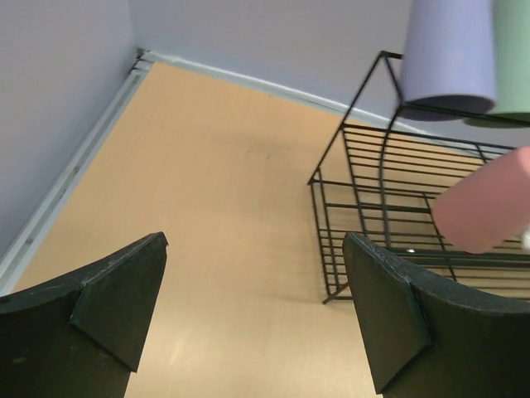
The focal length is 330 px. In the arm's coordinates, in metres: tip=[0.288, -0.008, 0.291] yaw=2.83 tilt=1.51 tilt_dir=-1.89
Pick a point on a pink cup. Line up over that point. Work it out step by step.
Pink cup: at (481, 211)
Spot straight below the gripper: (210, 353)
Error right in the image ≈ 0.240 m
Error up in the image ≈ 0.103 m
Image right, in the arm's axes = (cos(yaw), sin(yaw)) = (cos(2.83), sin(2.83)) = (-0.952, 0.307)
Image up, in the arm's axes = (-sin(yaw), cos(yaw)) = (-0.307, -0.952)
Move = error right · image right + error up · image up = 0.240 · (-0.952, 0.307) + 0.103 · (-0.307, -0.952) = (-0.260, -0.024) m
New position = tip + move = (0.288, -0.008) + (-0.260, -0.024) = (0.028, -0.032) m
Distance to move = √((-0.260)² + (-0.024)²) = 0.261 m
Lined up before moving (within 0.02 m)? 0.261 ≥ 0.02, so no
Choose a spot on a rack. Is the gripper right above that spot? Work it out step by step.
Rack: at (356, 194)
Spot straight below the gripper: (210, 353)
Error right in the image ≈ 0.139 m
Error up in the image ≈ 0.147 m
Image right, in the arm's axes = (cos(yaw), sin(yaw)) = (cos(2.83), sin(2.83)) = (-0.952, 0.307)
Image up, in the arm's axes = (-sin(yaw), cos(yaw)) = (-0.307, -0.952)
Move = error right · image right + error up · image up = 0.139 · (-0.952, 0.307) + 0.147 · (-0.307, -0.952) = (-0.177, -0.097) m
New position = tip + move = (0.288, -0.008) + (-0.177, -0.097) = (0.111, -0.105) m
Distance to move = √((-0.177)² + (-0.097)²) = 0.202 m
Lined up (within 0.02 m)? 0.202 ≥ 0.02, so no
